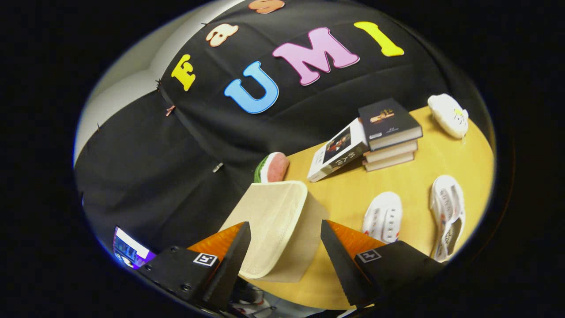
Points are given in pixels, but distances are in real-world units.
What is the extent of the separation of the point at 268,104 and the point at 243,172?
676 millimetres

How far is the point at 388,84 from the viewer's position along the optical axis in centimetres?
47.8

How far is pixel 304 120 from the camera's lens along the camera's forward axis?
0.775 m

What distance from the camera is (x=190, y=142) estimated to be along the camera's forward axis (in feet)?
3.281

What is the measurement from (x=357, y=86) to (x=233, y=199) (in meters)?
1.228

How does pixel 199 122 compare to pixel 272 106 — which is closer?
pixel 272 106

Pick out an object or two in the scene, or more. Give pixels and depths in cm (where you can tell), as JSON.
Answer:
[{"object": "wooden table", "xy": [411, 176]}, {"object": "cream ribbed storage box", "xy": [276, 203]}, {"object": "watermelon-slice toy", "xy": [272, 168], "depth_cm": 65.6}, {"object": "lit screen", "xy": [127, 249]}]

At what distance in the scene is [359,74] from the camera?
1.642 feet

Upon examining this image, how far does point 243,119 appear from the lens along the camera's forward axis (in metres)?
0.862

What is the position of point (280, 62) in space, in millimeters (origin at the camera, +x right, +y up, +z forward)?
(-27, 592, 559)

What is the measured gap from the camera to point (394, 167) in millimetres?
355

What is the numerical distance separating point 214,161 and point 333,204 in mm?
1034

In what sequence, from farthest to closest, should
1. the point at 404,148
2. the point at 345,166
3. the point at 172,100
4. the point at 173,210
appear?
1. the point at 172,100
2. the point at 173,210
3. the point at 345,166
4. the point at 404,148

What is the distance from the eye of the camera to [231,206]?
105.8 centimetres

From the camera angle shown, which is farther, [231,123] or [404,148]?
[231,123]

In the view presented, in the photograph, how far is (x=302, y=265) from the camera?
0.261m

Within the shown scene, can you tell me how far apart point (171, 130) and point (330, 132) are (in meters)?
1.222

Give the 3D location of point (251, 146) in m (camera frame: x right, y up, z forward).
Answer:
(-0.248, 0.150, 1.000)
